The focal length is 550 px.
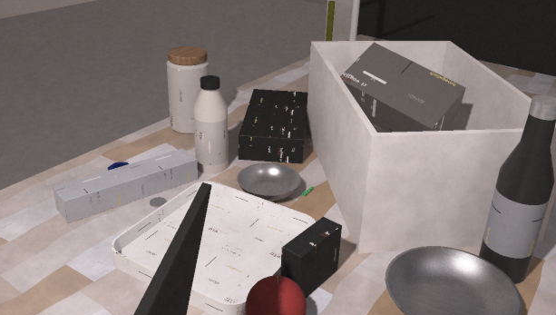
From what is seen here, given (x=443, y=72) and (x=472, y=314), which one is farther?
(x=443, y=72)

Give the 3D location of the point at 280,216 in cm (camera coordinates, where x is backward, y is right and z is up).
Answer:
(-77.6, 0.4, -8.2)

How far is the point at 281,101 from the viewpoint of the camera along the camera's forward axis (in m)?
1.043

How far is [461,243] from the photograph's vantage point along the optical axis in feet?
2.415

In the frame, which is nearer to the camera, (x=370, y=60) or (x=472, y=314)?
(x=472, y=314)

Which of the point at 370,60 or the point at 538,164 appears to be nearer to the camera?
the point at 538,164

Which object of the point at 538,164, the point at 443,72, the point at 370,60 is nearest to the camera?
the point at 538,164

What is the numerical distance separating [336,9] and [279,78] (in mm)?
1234

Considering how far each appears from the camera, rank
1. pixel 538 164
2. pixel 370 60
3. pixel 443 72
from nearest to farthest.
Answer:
1. pixel 538 164
2. pixel 370 60
3. pixel 443 72

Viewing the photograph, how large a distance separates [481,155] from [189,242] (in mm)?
422

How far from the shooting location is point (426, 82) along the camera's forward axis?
84.8 centimetres

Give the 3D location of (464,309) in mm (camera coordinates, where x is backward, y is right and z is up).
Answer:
(-631, 213, -172)

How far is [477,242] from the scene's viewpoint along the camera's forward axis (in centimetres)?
73.9

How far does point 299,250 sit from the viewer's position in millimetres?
612

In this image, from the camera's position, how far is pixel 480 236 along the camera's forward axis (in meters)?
0.735

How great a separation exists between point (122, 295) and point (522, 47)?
3.854ft

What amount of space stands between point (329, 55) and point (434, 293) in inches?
18.91

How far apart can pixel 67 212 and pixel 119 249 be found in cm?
10.3

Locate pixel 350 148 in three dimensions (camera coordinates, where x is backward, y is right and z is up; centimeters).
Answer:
(-73.6, 9.7, 1.2)

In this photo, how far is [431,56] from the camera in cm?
100.4

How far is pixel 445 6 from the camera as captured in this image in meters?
1.457

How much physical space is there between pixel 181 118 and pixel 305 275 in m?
0.463

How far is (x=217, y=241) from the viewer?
2.392ft
